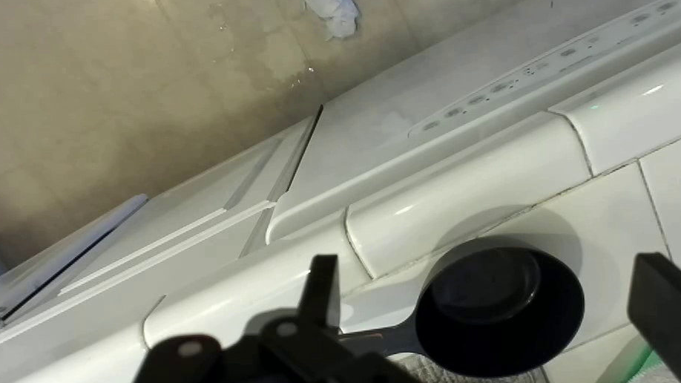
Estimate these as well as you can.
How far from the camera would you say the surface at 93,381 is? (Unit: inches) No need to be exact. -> about 16 in
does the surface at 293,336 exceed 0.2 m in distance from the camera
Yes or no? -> no
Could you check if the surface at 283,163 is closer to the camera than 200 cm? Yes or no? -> yes
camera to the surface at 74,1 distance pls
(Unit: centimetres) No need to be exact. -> about 125 cm
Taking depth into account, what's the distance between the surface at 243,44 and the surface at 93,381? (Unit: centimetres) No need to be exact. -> about 98 cm
